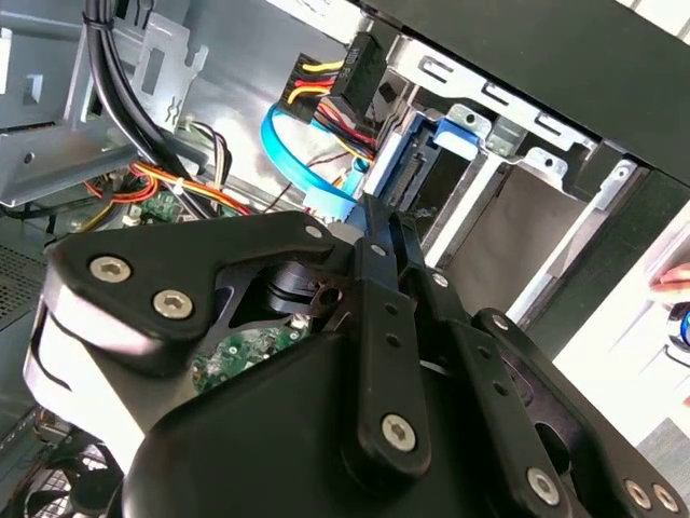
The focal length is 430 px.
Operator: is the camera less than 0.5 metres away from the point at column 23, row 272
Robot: yes
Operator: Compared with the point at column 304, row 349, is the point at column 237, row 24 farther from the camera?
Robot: yes
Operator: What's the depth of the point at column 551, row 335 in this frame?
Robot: That's 0.179 metres.
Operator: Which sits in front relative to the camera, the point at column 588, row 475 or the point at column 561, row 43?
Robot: the point at column 588, row 475
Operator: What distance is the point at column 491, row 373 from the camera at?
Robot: It's about 0.086 metres away.
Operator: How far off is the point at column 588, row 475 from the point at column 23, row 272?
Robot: Around 0.363 metres.
